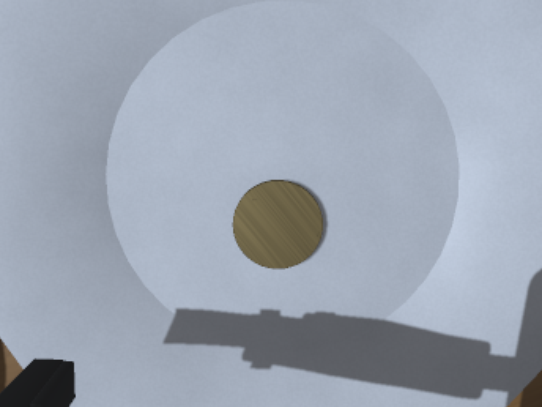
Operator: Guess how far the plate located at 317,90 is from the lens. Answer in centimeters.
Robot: 15 centimeters
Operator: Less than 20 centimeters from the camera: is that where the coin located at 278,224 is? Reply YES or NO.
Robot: YES
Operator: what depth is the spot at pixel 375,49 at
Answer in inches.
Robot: 6 inches
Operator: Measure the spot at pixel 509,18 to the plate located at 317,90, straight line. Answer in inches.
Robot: 2 inches
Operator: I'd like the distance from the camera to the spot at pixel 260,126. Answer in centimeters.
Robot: 15 centimeters
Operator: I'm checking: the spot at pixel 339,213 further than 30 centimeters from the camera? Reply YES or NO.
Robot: NO
